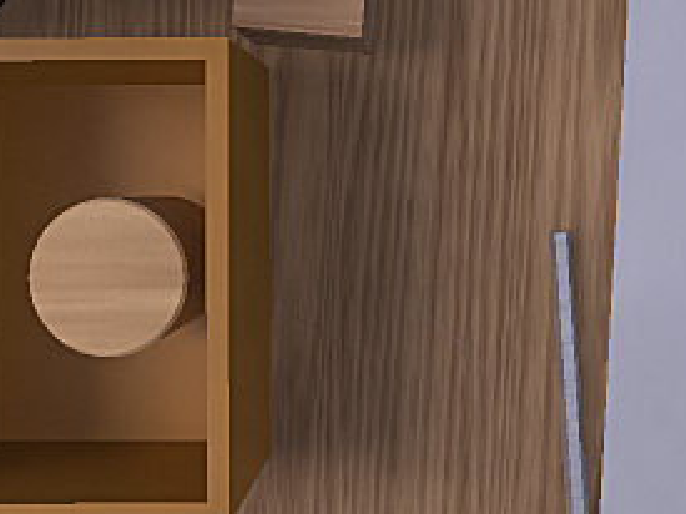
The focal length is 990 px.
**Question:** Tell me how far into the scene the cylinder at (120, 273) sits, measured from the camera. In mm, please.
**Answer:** around 218 mm

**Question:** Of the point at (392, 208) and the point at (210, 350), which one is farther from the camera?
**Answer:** the point at (392, 208)

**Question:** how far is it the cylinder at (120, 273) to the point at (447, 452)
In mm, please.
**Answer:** around 101 mm

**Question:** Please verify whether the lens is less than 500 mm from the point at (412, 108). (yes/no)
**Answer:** yes

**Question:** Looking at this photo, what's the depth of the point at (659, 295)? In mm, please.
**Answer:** around 259 mm

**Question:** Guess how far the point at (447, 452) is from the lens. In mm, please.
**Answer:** around 266 mm

